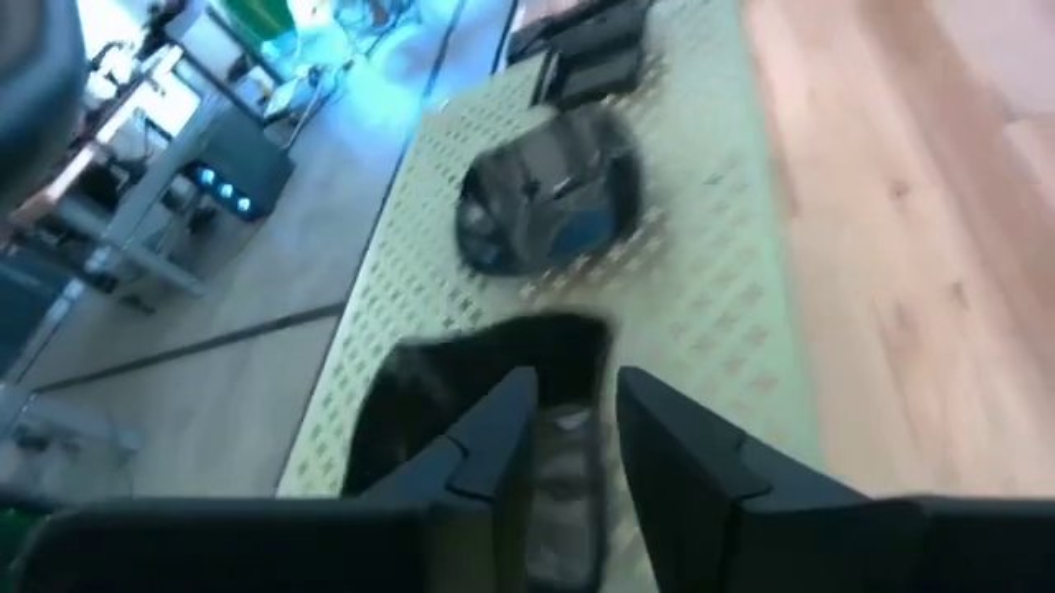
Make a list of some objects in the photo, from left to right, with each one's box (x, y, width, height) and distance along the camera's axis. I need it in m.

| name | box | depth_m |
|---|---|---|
| desk | [46, 48, 175, 247] | 2.796 |
| desk | [279, 0, 545, 590] | 0.179 |
| desk | [743, 0, 312, 497] | 0.280 |

